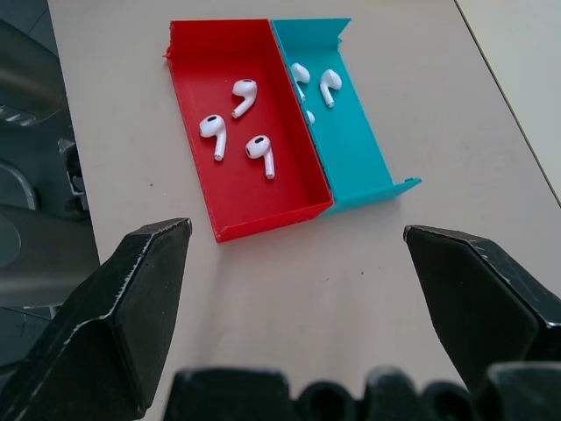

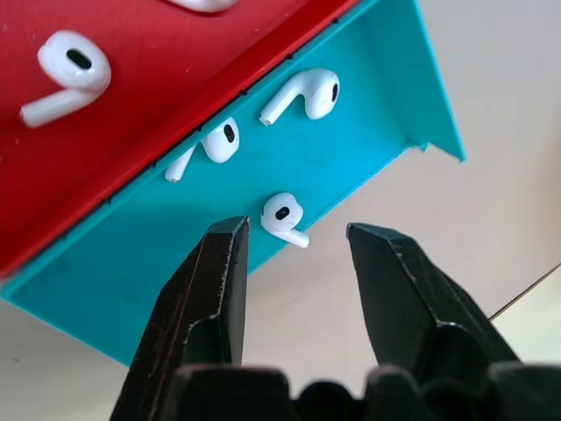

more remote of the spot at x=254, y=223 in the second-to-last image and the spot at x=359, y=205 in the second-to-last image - The spot at x=359, y=205 in the second-to-last image
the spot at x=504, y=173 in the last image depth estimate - 18.7cm
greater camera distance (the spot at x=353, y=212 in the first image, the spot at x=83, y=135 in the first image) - The spot at x=353, y=212 in the first image
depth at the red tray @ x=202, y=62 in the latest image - 11.2cm
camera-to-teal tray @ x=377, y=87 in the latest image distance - 13.8cm
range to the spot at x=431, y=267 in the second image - 7.3cm
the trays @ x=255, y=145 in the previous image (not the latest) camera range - 23.7cm
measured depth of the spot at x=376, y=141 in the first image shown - 28.1cm
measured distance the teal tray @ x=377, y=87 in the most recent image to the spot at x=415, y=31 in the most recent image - 3.2cm
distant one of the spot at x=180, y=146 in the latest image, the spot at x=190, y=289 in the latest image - The spot at x=180, y=146 in the latest image
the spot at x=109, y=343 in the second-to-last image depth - 5.8cm
